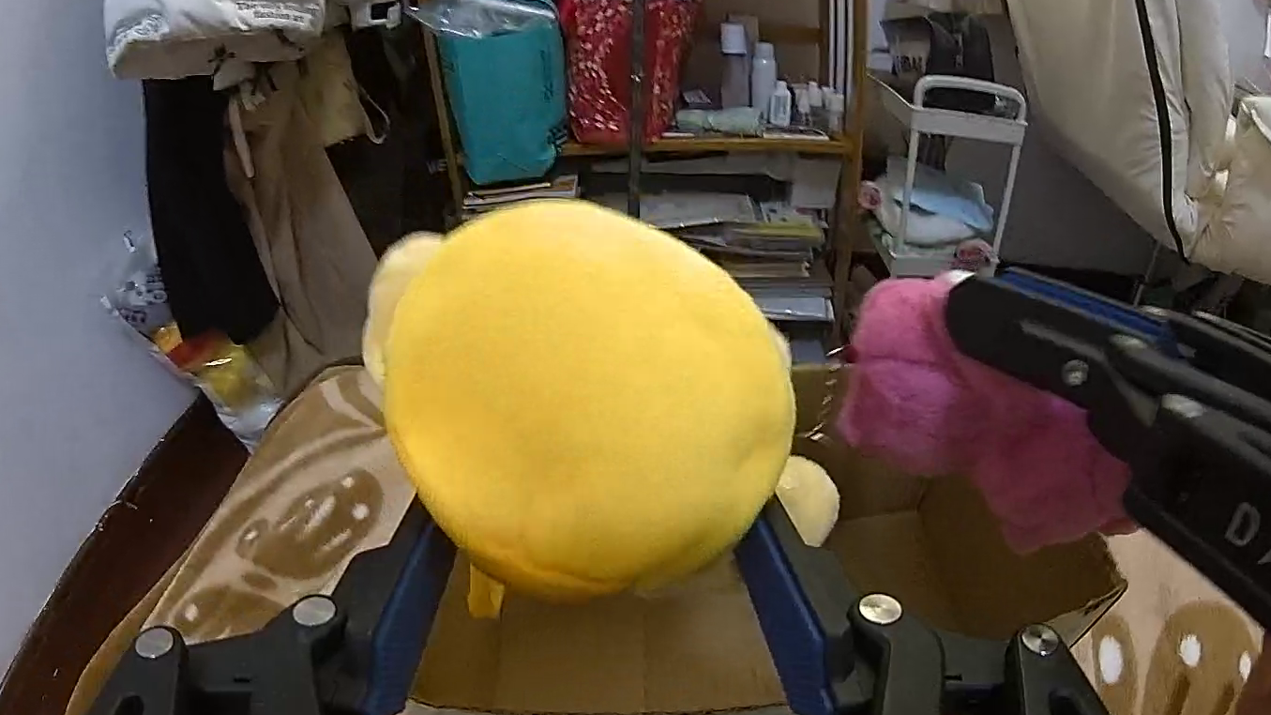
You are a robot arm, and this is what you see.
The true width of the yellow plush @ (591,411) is 2.9 inches.
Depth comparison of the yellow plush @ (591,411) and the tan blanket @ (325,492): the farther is the tan blanket.
